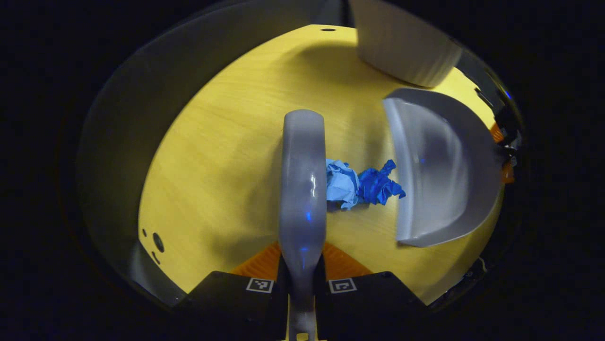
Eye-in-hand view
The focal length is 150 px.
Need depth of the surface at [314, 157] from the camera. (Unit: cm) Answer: 11.5
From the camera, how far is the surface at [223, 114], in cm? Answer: 18.9
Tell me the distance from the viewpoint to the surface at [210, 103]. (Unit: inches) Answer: 7.9
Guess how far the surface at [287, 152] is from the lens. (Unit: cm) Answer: 11.4
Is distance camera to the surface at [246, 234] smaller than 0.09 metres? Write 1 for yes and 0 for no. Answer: 0
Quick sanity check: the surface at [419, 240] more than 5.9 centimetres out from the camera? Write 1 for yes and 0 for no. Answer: 1
